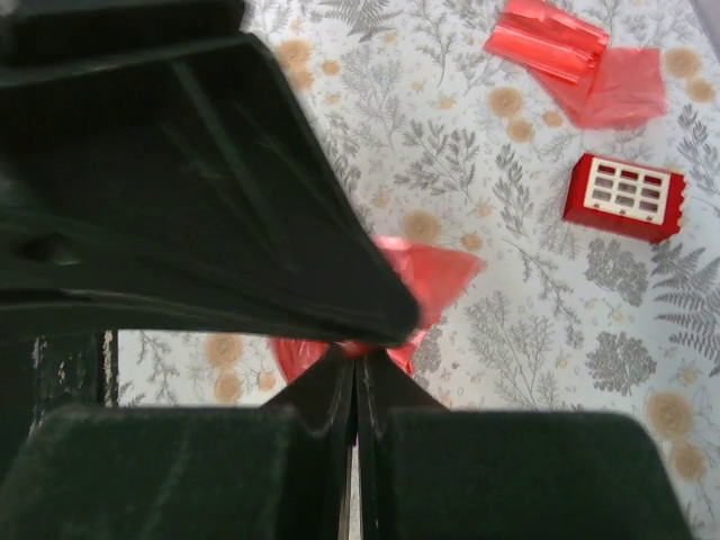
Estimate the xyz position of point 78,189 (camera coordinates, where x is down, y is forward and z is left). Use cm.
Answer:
(-1.5, 7.8, 5.0)

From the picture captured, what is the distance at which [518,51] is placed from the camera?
1.674ft

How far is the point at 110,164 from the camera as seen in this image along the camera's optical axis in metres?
0.084

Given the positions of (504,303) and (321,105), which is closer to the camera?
(504,303)

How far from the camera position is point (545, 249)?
1.476 feet

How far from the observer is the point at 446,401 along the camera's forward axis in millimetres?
419

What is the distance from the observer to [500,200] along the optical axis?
0.469 metres

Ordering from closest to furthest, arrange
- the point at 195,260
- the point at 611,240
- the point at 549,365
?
the point at 195,260 → the point at 549,365 → the point at 611,240

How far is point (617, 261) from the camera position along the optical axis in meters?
0.440

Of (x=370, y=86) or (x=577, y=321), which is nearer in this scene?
(x=577, y=321)

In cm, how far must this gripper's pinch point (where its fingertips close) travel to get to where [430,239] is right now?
32.6

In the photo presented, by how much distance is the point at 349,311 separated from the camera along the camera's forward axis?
3.90 inches

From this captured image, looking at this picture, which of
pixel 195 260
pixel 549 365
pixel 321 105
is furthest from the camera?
pixel 321 105

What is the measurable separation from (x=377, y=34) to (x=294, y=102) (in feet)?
1.675

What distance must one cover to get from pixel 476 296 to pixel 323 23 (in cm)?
39.3

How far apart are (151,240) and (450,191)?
43.0 cm

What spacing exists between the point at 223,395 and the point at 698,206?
51.9 centimetres

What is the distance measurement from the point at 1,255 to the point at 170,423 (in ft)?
0.173

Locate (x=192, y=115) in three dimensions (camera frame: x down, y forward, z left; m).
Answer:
(-0.033, 0.089, 0.034)

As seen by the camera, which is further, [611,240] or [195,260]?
[611,240]

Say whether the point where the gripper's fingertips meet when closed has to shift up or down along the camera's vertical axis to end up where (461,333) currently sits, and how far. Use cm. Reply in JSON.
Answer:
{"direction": "down", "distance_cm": 3.8}

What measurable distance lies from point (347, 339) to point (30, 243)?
6.5 cm

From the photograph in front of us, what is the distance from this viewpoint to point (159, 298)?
84 millimetres

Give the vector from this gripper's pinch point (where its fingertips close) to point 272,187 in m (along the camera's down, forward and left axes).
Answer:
(-0.039, -0.046, 0.019)

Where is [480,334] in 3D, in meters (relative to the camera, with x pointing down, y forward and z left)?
(0.058, 0.433, -0.118)

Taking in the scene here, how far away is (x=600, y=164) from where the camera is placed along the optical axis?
1.426ft

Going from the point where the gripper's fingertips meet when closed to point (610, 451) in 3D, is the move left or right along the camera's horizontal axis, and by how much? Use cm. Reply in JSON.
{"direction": "right", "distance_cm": 2.0}
